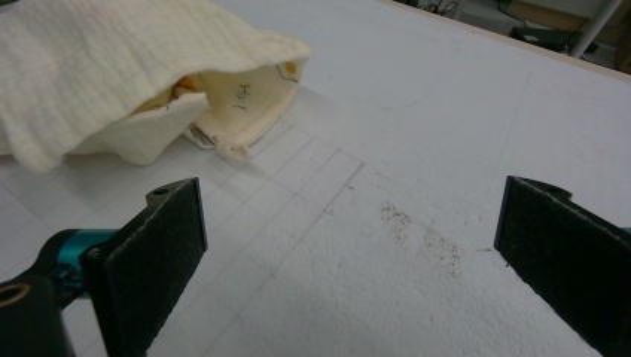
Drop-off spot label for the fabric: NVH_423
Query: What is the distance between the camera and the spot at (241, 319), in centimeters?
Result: roughly 14 centimetres
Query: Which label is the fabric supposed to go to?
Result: The fabric should go to NVH_423.
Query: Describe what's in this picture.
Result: A gripper's two dark fingers are open over a scuffed white surface with faint lines and brown specks, with a crumpled cream cloth at the upper left.
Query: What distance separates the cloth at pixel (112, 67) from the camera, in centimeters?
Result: roughly 16 centimetres
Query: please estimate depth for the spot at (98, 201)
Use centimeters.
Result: roughly 18 centimetres
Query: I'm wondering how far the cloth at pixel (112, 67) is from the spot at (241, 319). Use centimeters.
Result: roughly 14 centimetres
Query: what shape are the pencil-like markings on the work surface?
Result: Straight lines forming a rough grid
